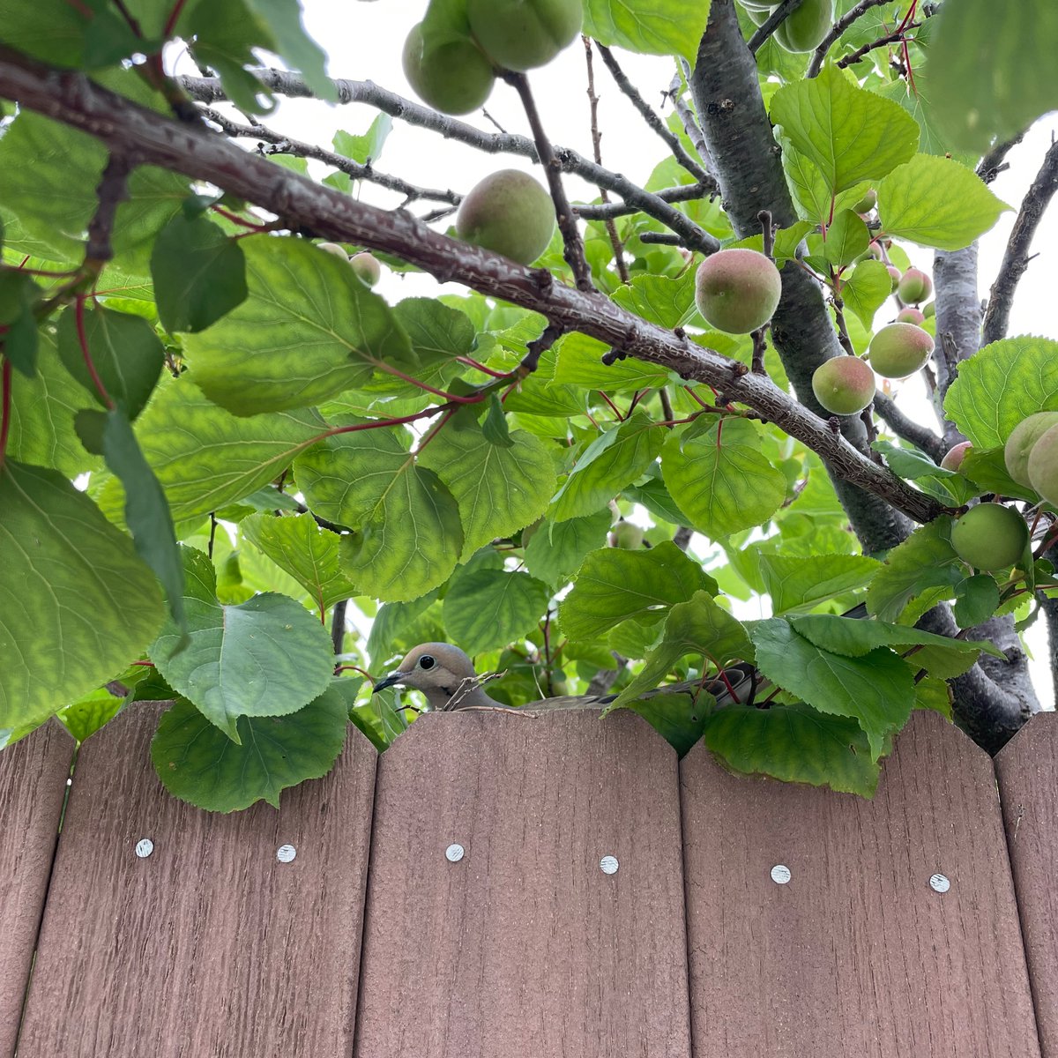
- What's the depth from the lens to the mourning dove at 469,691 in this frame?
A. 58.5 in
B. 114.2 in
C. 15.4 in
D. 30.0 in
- D
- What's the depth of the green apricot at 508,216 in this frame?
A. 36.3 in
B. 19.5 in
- B
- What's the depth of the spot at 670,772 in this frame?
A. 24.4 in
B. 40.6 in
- A
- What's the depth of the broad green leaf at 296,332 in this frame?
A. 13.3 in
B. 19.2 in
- B
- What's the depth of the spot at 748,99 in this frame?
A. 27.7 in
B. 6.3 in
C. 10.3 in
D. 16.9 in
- A
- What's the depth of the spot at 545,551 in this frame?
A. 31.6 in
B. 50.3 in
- A
